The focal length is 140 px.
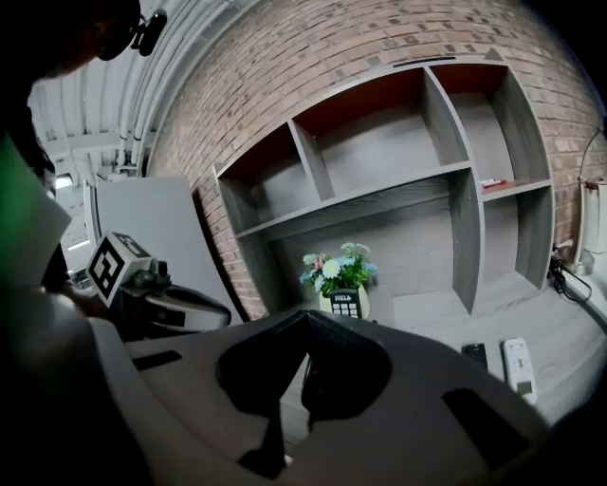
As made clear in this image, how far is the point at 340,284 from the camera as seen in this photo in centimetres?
30.2

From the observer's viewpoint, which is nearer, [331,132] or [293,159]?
[331,132]

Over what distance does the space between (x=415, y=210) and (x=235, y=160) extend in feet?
1.68

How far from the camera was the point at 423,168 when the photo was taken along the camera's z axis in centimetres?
28.0

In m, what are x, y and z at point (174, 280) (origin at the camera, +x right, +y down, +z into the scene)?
(-0.626, 0.183, 0.526)

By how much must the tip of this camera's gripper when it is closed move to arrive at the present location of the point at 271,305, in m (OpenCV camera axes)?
(-0.124, 0.187, 0.404)

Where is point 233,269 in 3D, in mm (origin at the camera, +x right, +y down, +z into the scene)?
(-418, 157, 769)

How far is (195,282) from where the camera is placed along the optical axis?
618 mm

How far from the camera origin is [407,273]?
0.38m

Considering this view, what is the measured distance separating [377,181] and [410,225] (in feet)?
0.48

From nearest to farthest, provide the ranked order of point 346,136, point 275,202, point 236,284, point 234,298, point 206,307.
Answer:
1. point 206,307
2. point 346,136
3. point 275,202
4. point 236,284
5. point 234,298

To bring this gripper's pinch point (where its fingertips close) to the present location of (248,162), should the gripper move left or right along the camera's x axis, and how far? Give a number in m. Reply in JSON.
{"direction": "left", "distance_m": 0.172}

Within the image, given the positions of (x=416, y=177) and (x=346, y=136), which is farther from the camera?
(x=346, y=136)

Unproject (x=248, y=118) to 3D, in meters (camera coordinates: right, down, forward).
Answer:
(-0.232, -0.502, 0.452)

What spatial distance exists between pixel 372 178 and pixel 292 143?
0.809 ft

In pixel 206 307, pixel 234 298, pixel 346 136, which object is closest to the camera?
pixel 206 307

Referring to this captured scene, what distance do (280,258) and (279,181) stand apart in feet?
0.96

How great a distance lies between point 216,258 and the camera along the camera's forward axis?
833 mm

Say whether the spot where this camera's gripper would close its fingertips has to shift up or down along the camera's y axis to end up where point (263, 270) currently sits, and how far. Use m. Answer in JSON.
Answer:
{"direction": "down", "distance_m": 0.052}

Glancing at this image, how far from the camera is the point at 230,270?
78.7 cm

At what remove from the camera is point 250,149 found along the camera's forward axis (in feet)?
1.08

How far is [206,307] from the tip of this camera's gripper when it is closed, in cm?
12.4

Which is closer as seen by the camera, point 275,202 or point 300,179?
point 300,179

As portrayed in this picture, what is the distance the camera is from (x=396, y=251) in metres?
0.37

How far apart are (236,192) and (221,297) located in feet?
1.98

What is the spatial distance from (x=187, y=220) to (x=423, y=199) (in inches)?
38.67

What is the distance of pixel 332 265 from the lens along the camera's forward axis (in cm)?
26.4
